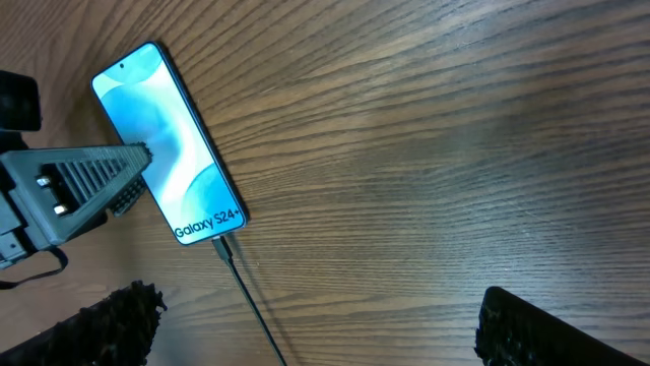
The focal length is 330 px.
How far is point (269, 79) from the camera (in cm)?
21.5
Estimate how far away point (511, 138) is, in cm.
16.3
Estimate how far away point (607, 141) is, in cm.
14.5
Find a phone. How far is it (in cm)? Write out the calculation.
Pixel: (143, 96)
Edge pixels: (122, 58), (220, 234)
Apparent size = √((220 - 122)² + (234 - 58)²) = 201 px
Actual size ≈ 16.1 cm
Distance from the camera = focal length · actual size / apparent size = 330 · 16.1 / 201 = 26.4 cm
